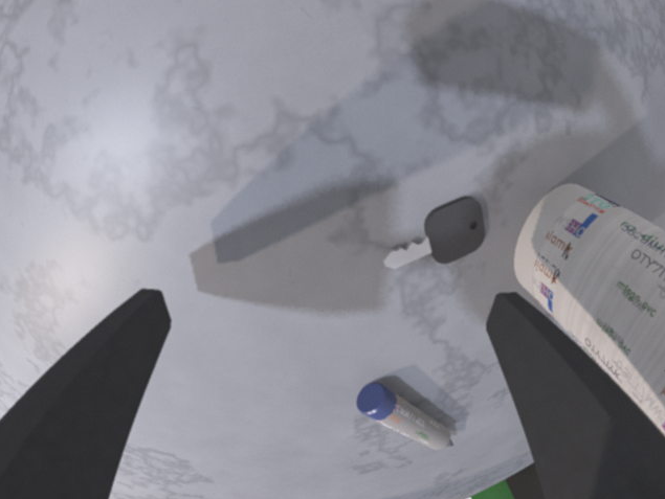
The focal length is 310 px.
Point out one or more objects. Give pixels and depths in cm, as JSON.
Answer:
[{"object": "marker", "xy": [401, 416], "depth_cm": 15.2}, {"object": "key", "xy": [445, 234], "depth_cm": 11.8}]

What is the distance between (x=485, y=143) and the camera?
10.6 cm

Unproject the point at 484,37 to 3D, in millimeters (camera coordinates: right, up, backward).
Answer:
(55, 77, -86)

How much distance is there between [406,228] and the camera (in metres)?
0.118

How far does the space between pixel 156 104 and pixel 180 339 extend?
0.099m

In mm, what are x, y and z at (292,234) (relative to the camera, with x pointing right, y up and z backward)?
(-14, 5, -112)

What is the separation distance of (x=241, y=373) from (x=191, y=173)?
0.099m

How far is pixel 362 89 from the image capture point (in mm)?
92

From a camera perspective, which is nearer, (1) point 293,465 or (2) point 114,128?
(2) point 114,128

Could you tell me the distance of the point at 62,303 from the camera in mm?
109

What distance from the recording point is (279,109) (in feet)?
0.300

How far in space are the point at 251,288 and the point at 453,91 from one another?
106mm

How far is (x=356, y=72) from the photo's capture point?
89 mm

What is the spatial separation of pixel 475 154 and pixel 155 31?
0.397 feet

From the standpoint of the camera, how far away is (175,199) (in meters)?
0.099

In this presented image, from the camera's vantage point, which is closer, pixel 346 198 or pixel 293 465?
pixel 346 198

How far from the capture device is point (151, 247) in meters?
0.105

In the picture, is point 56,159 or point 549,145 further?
point 549,145
